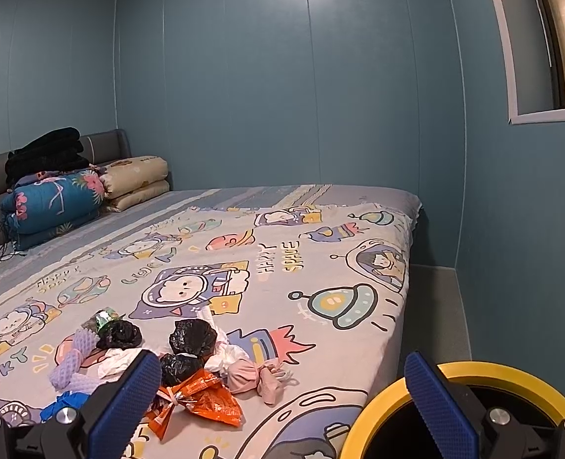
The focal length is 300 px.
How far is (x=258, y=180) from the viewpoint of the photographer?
6.603 feet

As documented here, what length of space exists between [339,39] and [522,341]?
5.664 ft

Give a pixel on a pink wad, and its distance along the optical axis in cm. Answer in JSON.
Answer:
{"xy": [250, 377], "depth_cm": 35.3}

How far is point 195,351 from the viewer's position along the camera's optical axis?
0.388m

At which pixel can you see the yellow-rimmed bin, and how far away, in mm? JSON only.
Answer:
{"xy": [346, 448], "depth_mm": 201}

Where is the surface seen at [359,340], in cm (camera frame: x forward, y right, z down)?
(44.3, 12.1, 17.3)

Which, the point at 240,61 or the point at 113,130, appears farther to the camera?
the point at 113,130

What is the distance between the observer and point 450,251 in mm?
1623

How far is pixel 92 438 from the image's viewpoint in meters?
0.057

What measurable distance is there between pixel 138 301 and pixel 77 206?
3.999ft

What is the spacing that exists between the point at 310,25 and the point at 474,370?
6.278ft

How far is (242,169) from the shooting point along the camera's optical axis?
203.4cm

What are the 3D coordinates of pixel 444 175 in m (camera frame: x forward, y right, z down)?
(1.519, 0.908, -0.328)

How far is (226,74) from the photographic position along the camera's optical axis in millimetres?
1865

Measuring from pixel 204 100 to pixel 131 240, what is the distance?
1312mm

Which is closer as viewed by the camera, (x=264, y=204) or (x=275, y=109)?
(x=264, y=204)

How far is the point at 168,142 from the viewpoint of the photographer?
2.219 meters

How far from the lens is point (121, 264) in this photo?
0.871 m

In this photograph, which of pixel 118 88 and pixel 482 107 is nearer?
pixel 482 107
